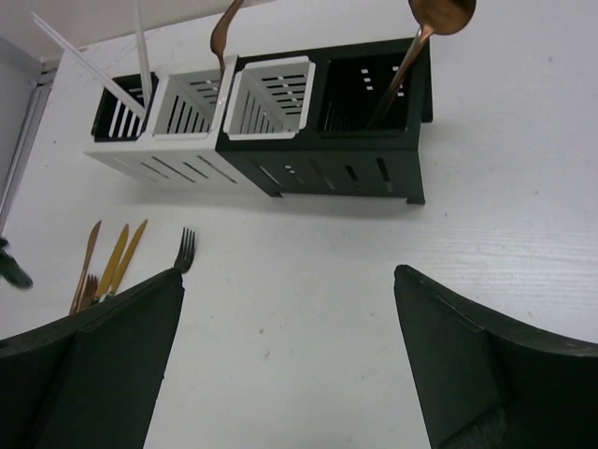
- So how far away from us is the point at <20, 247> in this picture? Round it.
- 62 cm
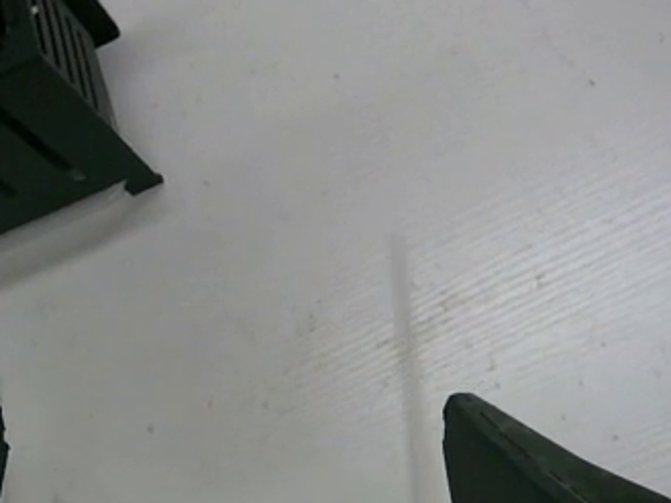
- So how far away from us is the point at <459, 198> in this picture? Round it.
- 40 cm
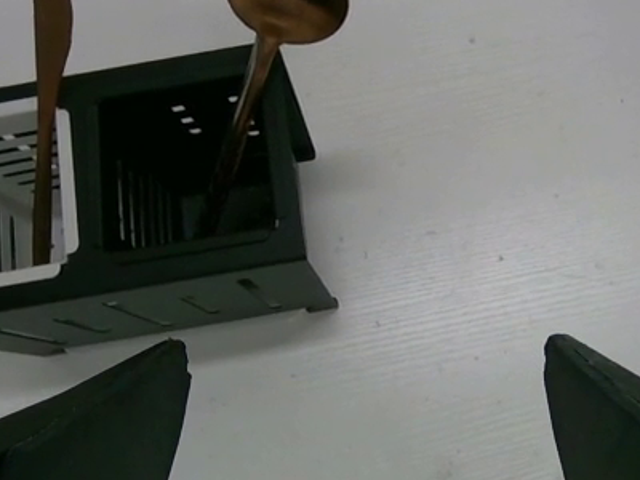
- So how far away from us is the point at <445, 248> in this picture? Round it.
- 39 cm
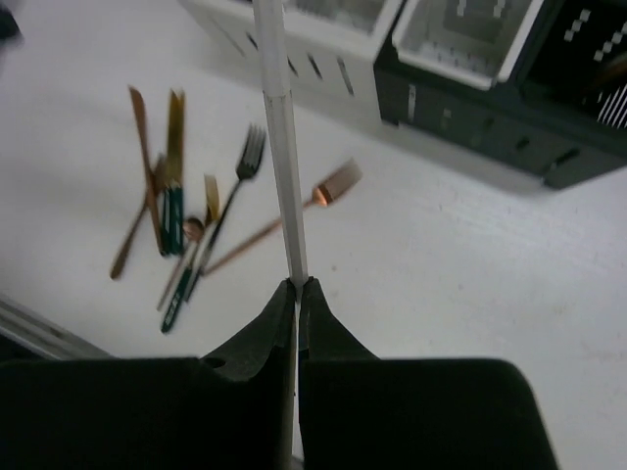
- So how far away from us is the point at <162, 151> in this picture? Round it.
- 46 cm
